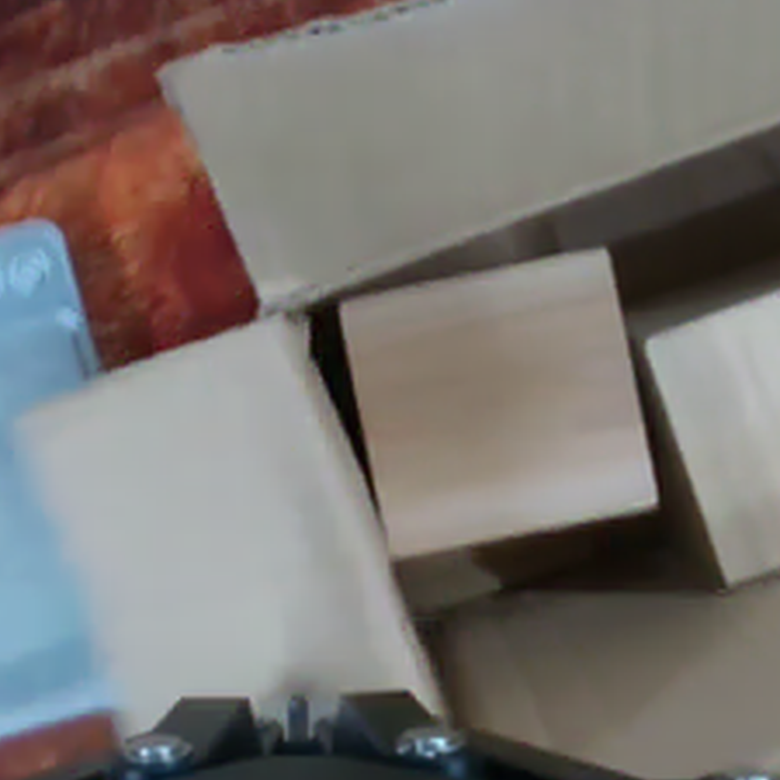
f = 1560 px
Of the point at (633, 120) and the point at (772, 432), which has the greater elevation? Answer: the point at (633, 120)
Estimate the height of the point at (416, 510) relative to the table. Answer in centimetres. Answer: approximately 6.9 cm
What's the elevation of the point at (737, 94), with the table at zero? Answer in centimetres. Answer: approximately 15.5 cm
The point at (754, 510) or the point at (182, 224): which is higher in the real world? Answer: the point at (754, 510)
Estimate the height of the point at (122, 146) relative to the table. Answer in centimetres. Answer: approximately 0.0 cm
